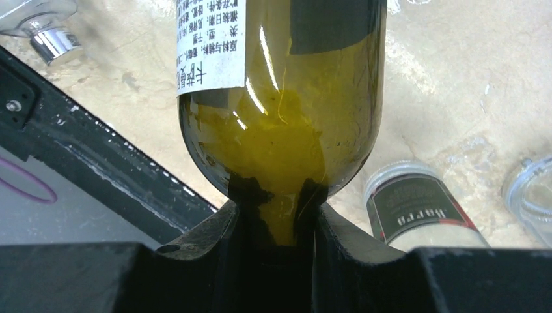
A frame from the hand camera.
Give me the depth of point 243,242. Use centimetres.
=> 11 centimetres
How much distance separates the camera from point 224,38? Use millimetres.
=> 72 millimetres
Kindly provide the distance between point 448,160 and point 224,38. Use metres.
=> 0.32 metres
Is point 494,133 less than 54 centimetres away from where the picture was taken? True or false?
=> True
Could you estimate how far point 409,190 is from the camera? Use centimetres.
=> 27 centimetres
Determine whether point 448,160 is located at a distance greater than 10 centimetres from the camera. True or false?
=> True
